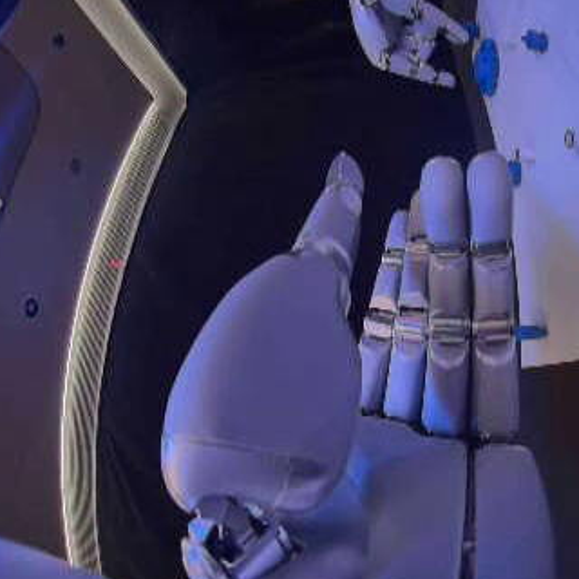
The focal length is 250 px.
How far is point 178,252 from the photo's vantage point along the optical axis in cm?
120.4

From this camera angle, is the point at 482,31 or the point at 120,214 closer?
the point at 482,31

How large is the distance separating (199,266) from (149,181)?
0.818m

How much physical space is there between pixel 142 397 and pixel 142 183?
1.046m

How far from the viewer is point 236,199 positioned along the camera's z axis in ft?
3.672

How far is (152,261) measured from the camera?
1.290m

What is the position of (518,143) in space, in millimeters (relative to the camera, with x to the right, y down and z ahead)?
(211, -111, 147)

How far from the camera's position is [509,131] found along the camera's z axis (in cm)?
15.9

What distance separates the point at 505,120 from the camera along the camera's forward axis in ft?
0.528

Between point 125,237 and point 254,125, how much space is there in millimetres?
942

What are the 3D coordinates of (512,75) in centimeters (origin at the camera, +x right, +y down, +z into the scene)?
(20.0, -16.2, 12.8)

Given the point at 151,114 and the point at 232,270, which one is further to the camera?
the point at 151,114

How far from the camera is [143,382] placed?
1123 mm

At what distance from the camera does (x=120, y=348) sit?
1.270 metres

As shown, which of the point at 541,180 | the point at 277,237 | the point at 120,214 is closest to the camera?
the point at 541,180

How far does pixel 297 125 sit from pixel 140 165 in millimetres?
1096

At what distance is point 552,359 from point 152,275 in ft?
4.885

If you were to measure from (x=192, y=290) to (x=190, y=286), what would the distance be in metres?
0.021

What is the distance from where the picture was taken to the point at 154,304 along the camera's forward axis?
119.8cm

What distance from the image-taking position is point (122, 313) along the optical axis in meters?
1.325

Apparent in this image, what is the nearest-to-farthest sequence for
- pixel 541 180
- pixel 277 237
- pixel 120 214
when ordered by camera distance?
pixel 541 180
pixel 277 237
pixel 120 214

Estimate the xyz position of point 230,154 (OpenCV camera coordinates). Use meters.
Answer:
(-0.331, -0.566, 1.234)

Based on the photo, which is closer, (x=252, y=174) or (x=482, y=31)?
(x=482, y=31)
